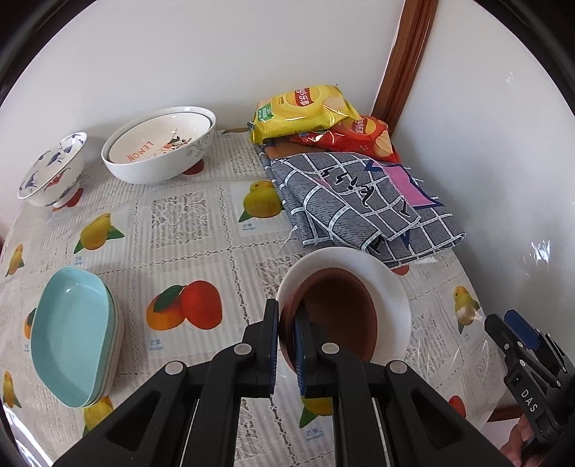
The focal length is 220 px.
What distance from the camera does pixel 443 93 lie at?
0.30m

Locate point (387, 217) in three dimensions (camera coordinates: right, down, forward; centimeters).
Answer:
(14.1, -4.5, 27.4)

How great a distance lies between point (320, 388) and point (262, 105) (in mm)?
412

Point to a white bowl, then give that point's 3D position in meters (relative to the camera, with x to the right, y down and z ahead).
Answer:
(395,287), at (0.104, 0.035, 0.185)

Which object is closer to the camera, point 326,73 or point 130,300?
point 130,300

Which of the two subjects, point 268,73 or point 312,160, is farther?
point 268,73

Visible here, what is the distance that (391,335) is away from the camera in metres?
0.17

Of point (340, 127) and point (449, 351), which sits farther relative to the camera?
point (340, 127)

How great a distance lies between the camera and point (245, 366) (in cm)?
7.0

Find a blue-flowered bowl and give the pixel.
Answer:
(54, 172)

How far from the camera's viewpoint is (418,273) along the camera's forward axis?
0.871 feet

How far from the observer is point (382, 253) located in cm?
24.7

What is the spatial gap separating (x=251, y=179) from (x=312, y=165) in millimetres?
93

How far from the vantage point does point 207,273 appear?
22.8 cm

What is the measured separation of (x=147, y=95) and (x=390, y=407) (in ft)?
1.69

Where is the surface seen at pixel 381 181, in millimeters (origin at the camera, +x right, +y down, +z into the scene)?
(146, -102, 298)

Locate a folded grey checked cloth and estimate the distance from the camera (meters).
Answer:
(359,200), 0.279 meters

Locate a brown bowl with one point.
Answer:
(337, 312)

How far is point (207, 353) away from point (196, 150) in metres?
0.25

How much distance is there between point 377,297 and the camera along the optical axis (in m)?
0.19

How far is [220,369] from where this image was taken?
63 millimetres
